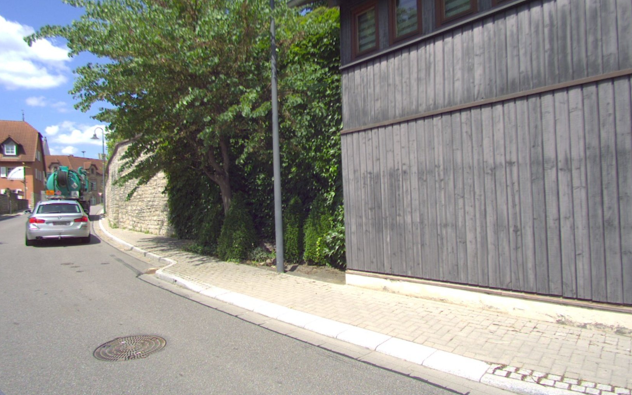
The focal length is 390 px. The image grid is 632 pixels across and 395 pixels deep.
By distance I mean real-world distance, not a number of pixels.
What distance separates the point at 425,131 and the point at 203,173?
8.73 m

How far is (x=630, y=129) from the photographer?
12.9 feet

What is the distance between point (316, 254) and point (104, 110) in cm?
682

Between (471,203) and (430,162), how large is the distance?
77 cm

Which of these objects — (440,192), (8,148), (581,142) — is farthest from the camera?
(8,148)

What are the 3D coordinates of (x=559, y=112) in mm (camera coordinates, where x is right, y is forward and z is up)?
(2619, 4337, 892)

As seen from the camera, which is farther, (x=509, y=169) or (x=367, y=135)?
(x=367, y=135)

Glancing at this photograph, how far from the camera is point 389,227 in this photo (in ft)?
19.2

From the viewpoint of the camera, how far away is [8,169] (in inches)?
1817

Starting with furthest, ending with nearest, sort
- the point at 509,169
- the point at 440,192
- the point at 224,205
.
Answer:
1. the point at 224,205
2. the point at 440,192
3. the point at 509,169

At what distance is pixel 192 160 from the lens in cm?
1054

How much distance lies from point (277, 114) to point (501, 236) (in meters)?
5.69

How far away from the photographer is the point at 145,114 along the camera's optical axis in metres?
9.33

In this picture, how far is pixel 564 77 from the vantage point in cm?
438

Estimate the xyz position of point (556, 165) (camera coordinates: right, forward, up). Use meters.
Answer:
(2.60, 4.35, 0.33)

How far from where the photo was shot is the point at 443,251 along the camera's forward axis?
5220 mm

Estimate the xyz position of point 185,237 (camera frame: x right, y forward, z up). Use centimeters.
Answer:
(-438, 1267, -132)

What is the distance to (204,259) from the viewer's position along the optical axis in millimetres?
9144

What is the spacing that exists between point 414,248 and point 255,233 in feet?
14.7

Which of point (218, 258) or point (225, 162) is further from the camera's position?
point (225, 162)

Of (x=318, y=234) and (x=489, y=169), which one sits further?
(x=318, y=234)

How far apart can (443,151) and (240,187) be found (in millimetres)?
6975

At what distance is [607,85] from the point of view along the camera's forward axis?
158 inches
